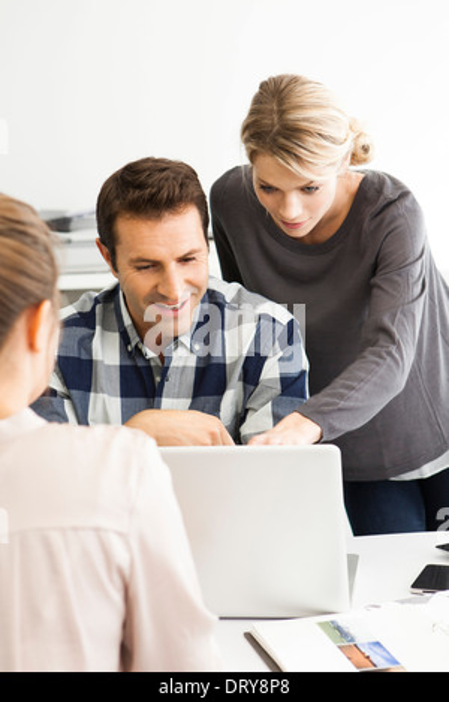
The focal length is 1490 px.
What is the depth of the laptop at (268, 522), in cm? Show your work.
Endpoints: (187, 531), (351, 532)
Physical span ≈ 18.9 cm
Span in the image = √((351 - 187)² + (532 - 531)²) = 164 px
Depth = focal length · physical span / span in the image = 1490 · 18.9 / 164 = 171.7 cm
